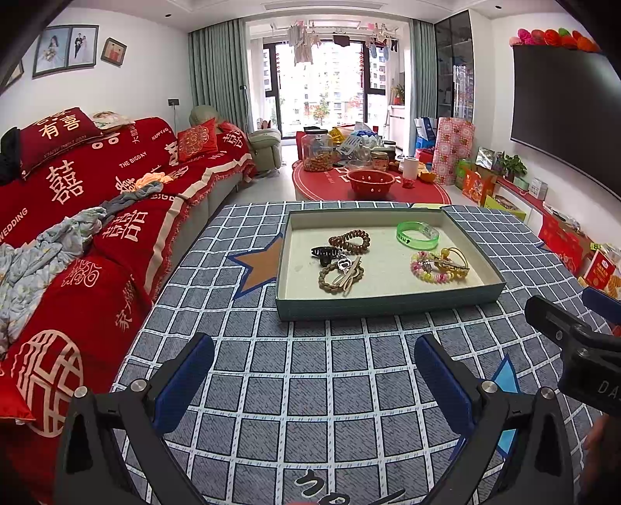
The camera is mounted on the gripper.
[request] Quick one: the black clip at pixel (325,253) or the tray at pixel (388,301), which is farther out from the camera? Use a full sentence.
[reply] Between the tray at pixel (388,301) and the black clip at pixel (325,253), the more distant from the lens is the black clip.
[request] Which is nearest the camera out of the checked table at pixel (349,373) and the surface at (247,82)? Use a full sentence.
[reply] In this photo, of the checked table at pixel (349,373) and the surface at (247,82), the one closer to the camera is the checked table at pixel (349,373).
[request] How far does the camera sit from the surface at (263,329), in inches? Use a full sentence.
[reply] The camera is separated from the surface at (263,329) by 9.8 inches.
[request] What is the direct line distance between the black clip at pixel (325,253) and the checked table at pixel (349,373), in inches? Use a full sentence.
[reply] The distance of the black clip at pixel (325,253) from the checked table at pixel (349,373) is about 6.6 inches.
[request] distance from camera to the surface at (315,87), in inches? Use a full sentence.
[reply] From where the picture was taken, the surface at (315,87) is about 140.4 inches away.
